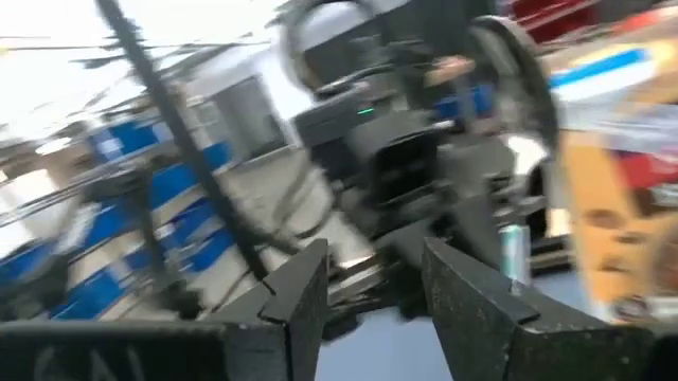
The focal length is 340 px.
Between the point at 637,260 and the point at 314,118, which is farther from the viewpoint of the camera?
the point at 637,260

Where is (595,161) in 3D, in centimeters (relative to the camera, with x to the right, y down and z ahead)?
(23.6, -2.9, 31.1)

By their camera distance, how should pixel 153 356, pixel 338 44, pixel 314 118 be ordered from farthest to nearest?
pixel 338 44 → pixel 314 118 → pixel 153 356

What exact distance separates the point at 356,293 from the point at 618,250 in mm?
304

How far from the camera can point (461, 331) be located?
0.078m

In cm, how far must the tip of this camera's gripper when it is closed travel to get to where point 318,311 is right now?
3.0

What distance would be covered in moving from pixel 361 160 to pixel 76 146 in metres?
3.931

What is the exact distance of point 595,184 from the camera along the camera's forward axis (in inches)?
12.64

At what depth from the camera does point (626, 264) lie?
0.344 m

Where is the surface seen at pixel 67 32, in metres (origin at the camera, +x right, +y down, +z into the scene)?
(-2.594, -1.528, 3.212)

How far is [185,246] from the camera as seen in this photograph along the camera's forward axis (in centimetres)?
372.0

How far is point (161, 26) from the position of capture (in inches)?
160.08

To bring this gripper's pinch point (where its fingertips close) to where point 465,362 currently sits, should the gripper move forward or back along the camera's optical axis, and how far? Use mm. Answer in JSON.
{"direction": "back", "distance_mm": 33}

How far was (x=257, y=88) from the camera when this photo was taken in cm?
481.8

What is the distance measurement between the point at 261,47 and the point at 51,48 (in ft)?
7.590

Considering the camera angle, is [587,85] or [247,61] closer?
[587,85]

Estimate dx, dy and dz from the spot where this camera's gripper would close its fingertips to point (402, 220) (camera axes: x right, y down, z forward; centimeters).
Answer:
(2.7, -0.2, 9.6)

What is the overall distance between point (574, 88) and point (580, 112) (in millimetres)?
23

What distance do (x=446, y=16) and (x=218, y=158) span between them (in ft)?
10.684

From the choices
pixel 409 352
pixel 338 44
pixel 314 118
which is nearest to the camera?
pixel 314 118

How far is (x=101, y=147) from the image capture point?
333.6cm

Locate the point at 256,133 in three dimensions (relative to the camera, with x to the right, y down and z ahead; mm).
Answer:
(-1198, -850, 4933)

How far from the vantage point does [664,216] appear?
0.314 meters

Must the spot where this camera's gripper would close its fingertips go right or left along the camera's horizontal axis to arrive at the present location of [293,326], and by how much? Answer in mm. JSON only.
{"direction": "left", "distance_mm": 19}

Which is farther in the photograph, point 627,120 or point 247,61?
point 247,61

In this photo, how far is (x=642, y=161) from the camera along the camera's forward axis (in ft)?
0.982

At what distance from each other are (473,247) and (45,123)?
410.4 cm
